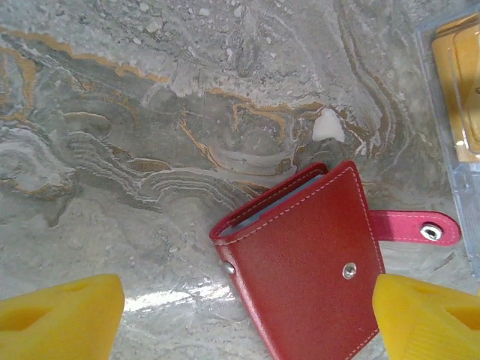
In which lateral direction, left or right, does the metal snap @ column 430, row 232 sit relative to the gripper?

Right

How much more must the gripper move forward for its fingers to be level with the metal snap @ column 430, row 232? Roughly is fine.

2 in

